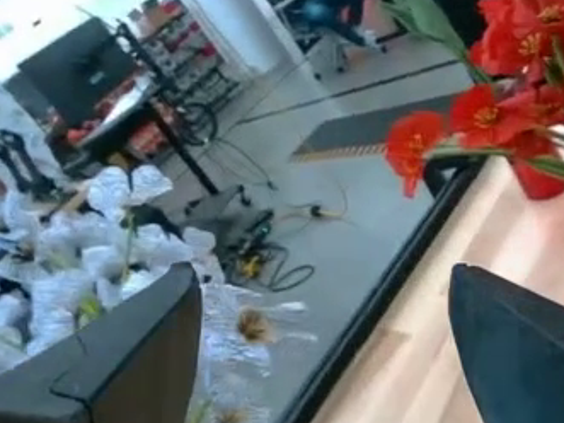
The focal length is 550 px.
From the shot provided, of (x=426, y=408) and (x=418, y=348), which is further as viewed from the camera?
(x=418, y=348)

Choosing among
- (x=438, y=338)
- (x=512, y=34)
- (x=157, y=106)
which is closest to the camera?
(x=512, y=34)

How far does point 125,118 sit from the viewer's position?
3.302m

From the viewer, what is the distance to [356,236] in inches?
101.72

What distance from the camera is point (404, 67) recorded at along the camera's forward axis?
406.8cm

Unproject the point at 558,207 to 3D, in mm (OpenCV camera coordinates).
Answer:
(288, -5, 577)

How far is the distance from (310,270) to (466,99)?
2.339 metres

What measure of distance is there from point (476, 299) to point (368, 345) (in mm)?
512

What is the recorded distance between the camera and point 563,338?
0.074m

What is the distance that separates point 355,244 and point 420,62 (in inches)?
79.11

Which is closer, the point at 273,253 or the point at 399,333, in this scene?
the point at 399,333

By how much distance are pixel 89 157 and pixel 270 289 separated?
56.60 inches

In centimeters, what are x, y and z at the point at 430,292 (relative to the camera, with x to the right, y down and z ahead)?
(15.8, 8.6, 59.2)

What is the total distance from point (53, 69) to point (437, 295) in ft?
9.801

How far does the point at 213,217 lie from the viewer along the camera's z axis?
367.4 cm

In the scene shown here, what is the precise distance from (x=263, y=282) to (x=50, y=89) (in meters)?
1.602

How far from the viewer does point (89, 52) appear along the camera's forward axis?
10.460ft

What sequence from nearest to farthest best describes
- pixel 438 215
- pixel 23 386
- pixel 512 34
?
pixel 23 386 < pixel 512 34 < pixel 438 215

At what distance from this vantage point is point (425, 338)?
1.791 feet

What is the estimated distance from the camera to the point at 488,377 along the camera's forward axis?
9.2cm

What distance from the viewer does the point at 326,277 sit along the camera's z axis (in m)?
2.454

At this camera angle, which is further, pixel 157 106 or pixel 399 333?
pixel 157 106

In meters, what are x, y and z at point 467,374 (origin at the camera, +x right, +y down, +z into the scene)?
(0.033, 0.029, 0.099)
